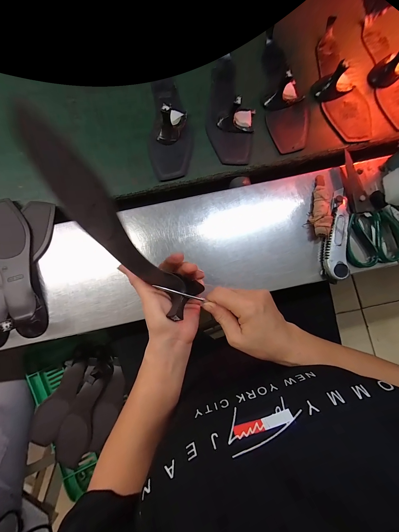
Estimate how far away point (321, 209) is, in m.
0.366
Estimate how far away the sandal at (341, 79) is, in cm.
42.2
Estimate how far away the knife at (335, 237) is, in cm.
37.3
